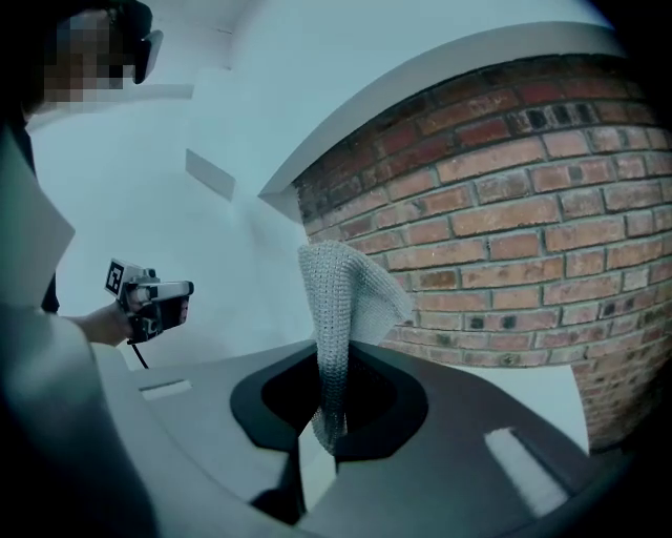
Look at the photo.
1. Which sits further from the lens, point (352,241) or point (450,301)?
point (352,241)
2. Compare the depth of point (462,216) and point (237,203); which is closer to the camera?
point (462,216)
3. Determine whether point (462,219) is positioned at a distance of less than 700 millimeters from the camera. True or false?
true
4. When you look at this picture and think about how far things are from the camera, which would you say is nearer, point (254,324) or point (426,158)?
point (426,158)
